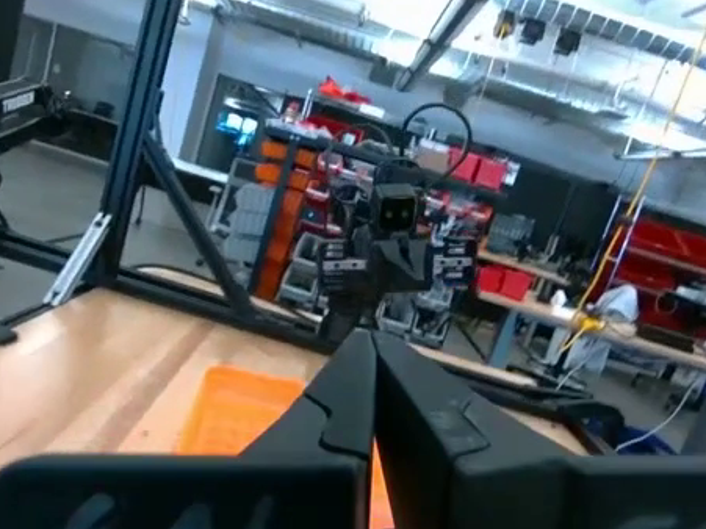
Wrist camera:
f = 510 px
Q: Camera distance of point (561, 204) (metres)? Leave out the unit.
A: 4.443
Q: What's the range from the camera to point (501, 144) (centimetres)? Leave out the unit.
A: 474.1
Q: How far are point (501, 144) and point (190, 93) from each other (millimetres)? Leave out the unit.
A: 3004
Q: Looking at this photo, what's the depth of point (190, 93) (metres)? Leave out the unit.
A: 4.816
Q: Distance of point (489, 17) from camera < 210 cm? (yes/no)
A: no
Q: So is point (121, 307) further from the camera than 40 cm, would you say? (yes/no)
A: yes
